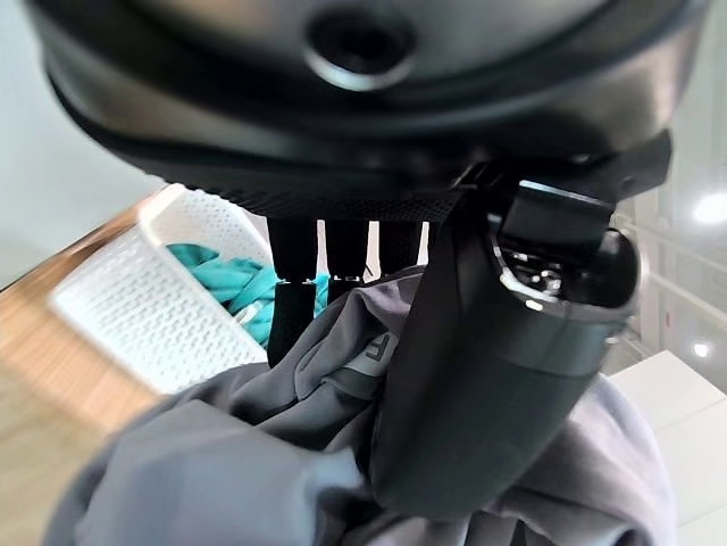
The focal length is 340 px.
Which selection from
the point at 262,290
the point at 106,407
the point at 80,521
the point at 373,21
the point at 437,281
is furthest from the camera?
the point at 262,290

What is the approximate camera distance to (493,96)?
0.151ft

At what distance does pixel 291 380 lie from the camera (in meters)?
0.100

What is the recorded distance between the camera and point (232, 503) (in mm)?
74

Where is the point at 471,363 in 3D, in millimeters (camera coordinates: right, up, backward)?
(15, -13, -58)

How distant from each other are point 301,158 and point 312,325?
66 millimetres

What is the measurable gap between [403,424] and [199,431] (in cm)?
5.1

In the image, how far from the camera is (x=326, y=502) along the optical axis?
7.5cm

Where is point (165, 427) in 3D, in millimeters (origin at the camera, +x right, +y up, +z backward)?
(-55, -36, -88)

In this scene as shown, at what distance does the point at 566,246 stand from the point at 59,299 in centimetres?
48.5

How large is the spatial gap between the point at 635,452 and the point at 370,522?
0.068 metres

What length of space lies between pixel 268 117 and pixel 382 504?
80mm

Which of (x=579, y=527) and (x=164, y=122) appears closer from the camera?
(x=164, y=122)

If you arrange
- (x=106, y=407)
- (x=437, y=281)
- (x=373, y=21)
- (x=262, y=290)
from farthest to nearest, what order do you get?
(x=262, y=290) > (x=106, y=407) > (x=437, y=281) > (x=373, y=21)

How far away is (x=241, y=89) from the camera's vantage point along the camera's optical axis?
47mm

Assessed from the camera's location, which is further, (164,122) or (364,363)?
(364,363)

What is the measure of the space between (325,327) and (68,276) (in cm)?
40.6

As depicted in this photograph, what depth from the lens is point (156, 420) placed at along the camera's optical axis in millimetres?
94

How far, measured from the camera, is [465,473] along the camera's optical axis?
0.067m

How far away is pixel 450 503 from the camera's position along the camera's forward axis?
72mm

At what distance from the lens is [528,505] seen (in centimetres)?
7.7

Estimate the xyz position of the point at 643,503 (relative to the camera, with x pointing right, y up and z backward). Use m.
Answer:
(0.056, -0.046, -0.072)

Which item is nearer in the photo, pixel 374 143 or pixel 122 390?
pixel 374 143
